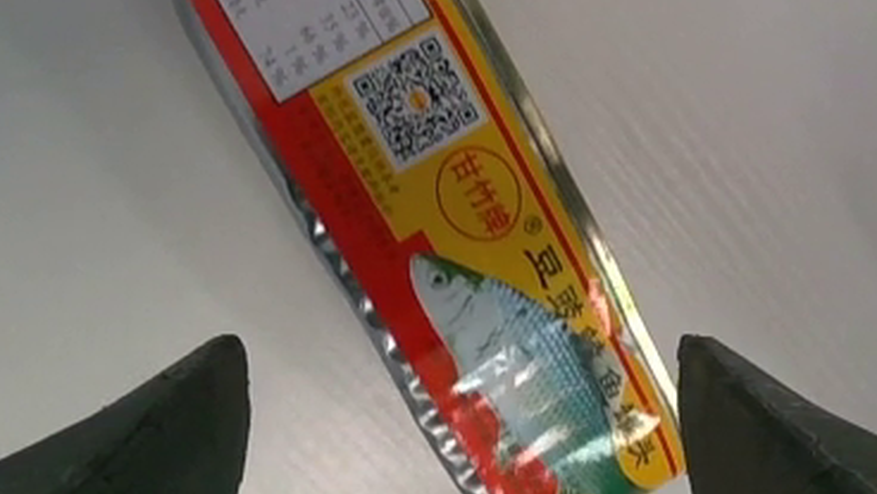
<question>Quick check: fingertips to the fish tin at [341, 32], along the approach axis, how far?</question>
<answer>about 4.2 centimeters</answer>
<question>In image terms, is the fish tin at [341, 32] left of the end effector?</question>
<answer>yes</answer>
